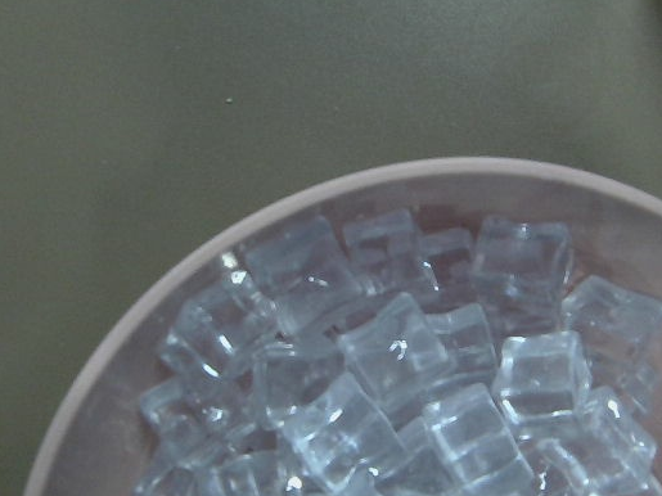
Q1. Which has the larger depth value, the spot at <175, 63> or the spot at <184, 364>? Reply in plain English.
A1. Comparing how far the spot at <175, 63> and the spot at <184, 364> are from the camera, the farther is the spot at <175, 63>.

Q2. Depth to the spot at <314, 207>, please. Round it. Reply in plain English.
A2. From the viewpoint of this photo, the spot at <314, 207> is 0.19 m away.

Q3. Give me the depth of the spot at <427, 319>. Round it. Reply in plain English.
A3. The estimated depth of the spot at <427, 319> from the camera is 0.18 m.

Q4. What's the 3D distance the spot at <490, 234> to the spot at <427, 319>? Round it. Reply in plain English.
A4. The segment joining the spot at <490, 234> and the spot at <427, 319> has a length of 0.03 m.

